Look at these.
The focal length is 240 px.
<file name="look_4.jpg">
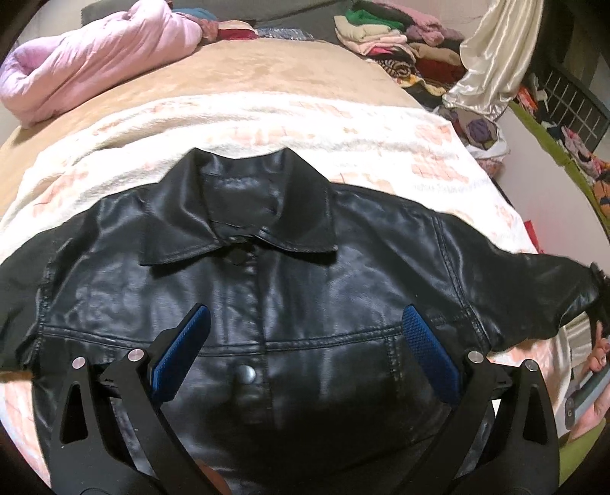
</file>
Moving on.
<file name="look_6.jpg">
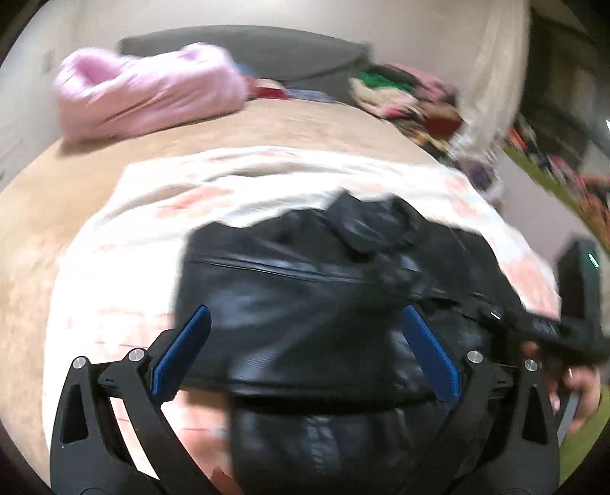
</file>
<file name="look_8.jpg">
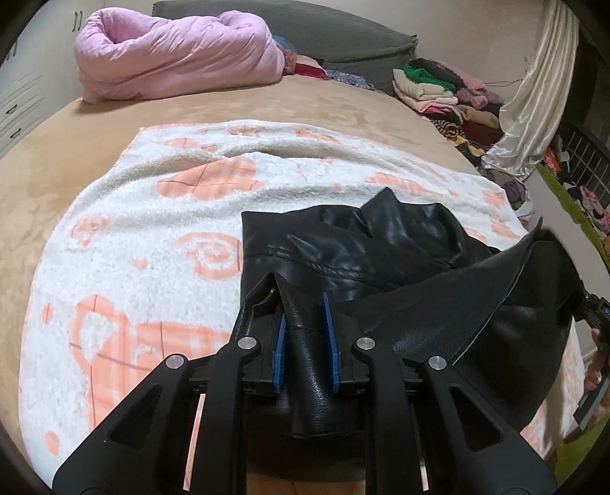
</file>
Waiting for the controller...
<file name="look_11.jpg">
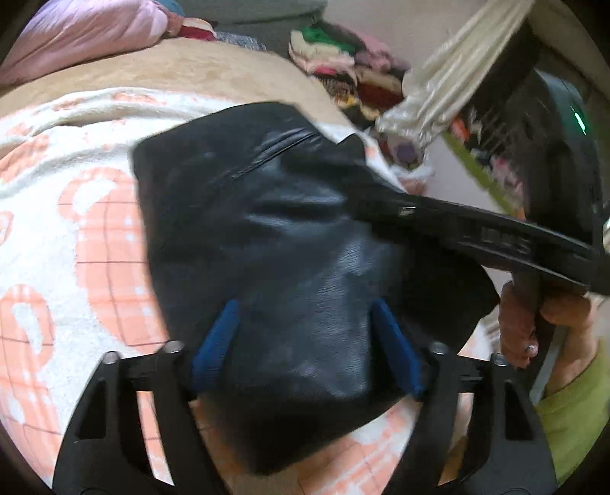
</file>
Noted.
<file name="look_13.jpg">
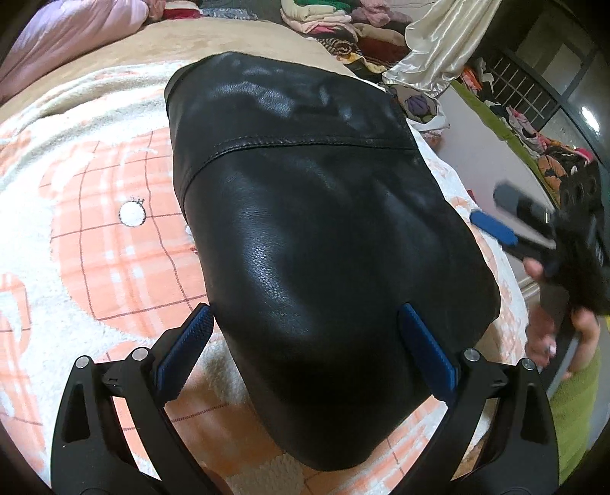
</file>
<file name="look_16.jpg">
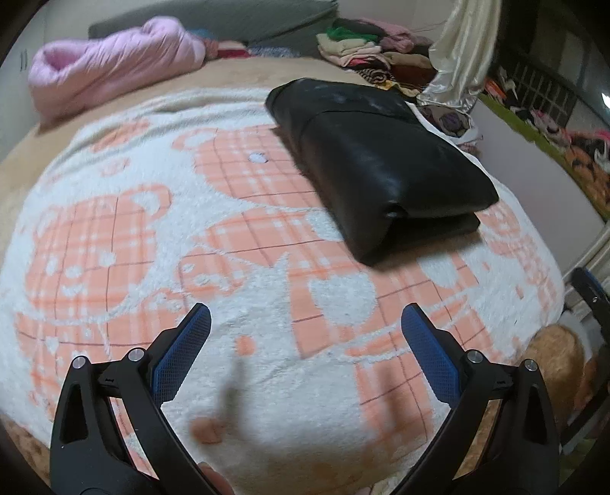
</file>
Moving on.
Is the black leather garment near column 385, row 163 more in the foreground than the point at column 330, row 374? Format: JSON {"estimate": false}
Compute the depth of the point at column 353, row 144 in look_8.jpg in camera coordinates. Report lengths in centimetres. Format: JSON {"estimate_cm": 46.9}
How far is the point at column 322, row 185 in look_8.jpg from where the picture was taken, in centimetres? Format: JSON {"estimate_cm": 32.6}
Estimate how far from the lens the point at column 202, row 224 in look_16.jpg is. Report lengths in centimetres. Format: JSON {"estimate_cm": 22.4}
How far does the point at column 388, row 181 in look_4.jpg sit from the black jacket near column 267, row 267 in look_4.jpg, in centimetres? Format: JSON {"estimate_cm": 22.1}
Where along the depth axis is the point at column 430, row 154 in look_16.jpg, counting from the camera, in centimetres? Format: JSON {"estimate_cm": 21.0}
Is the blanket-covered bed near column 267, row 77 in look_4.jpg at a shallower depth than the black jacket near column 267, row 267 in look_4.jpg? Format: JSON {"estimate": false}
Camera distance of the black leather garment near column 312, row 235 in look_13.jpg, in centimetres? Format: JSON {"estimate_cm": 10.4}
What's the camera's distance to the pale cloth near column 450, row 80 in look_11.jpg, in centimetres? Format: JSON {"estimate_cm": 118.8}
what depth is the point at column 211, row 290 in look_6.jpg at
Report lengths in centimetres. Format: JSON {"estimate_cm": 18.2}
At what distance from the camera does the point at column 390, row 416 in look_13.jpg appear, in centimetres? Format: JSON {"estimate_cm": 8.8}
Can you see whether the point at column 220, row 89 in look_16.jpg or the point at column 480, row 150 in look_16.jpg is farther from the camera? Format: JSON {"estimate": "point at column 480, row 150 in look_16.jpg"}
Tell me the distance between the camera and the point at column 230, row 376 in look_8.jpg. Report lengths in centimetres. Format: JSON {"estimate_cm": 5.8}
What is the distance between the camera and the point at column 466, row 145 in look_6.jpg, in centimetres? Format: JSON {"estimate_cm": 144.6}
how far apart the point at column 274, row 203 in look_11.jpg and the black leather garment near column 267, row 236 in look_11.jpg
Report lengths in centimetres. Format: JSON {"estimate_cm": 2.2}
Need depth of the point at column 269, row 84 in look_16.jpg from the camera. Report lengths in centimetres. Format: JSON {"estimate_cm": 66.6}
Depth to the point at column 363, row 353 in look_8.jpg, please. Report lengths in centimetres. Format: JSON {"estimate_cm": 6.9}
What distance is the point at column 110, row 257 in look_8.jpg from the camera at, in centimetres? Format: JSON {"estimate_cm": 18.1}
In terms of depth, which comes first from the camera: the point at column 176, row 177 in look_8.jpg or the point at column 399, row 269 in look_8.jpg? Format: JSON {"estimate": "point at column 399, row 269 in look_8.jpg"}
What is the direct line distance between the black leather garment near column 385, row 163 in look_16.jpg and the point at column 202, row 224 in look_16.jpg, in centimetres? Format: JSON {"estimate_cm": 18.7}
